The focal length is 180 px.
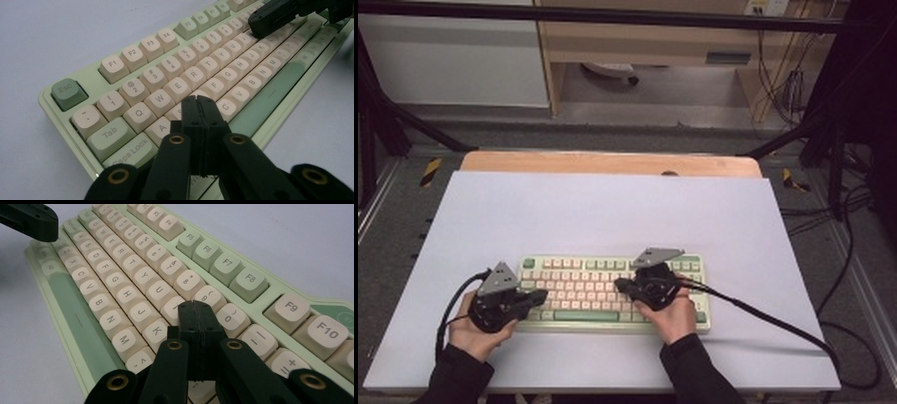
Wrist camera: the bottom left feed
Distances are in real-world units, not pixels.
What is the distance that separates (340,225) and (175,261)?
17.1 cm

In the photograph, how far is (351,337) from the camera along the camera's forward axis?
0.301 ft

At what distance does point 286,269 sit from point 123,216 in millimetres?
159

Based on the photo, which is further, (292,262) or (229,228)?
(229,228)

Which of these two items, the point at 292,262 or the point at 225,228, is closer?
the point at 292,262

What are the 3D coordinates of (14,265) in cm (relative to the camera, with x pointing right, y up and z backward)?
(-19.5, 4.7, -21.7)

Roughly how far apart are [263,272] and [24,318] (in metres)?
0.212

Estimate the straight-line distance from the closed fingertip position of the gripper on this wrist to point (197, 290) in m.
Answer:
0.018

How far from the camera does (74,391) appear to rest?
129 mm

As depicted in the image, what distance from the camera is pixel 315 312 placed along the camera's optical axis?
96 mm

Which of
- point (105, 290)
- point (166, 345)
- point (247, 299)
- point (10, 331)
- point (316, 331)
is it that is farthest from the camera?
point (10, 331)

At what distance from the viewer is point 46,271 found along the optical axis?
0.524 ft

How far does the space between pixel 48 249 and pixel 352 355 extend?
23.9 centimetres

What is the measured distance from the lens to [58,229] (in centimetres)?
14.5

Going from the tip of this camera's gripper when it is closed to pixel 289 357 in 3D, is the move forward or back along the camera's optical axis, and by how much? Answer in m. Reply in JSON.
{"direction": "back", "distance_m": 0.024}

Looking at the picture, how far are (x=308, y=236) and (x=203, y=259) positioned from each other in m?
0.121

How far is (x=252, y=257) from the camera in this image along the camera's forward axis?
0.170 m

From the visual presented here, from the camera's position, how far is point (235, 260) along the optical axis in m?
0.119

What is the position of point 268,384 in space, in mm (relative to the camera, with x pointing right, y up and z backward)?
(26, -23, -50)

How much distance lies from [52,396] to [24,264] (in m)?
0.170

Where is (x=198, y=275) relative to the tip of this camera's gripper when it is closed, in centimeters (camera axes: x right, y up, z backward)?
(0.6, 2.6, -1.1)

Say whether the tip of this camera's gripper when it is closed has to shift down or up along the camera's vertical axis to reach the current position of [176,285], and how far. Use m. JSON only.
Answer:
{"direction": "up", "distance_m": 0.019}

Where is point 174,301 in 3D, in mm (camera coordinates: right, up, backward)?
(-1, 1, -119)

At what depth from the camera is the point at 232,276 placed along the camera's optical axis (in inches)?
4.67

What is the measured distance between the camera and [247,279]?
11.3 centimetres

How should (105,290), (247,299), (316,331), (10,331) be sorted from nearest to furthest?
(316,331) < (247,299) < (105,290) < (10,331)

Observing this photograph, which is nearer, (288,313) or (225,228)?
(288,313)
